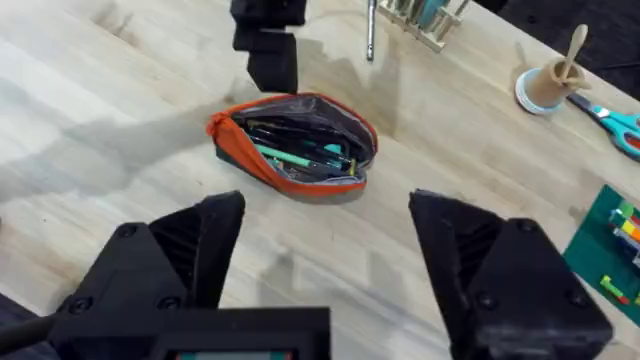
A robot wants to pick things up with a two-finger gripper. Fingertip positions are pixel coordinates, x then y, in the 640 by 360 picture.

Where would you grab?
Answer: [[540, 62], [577, 102]]

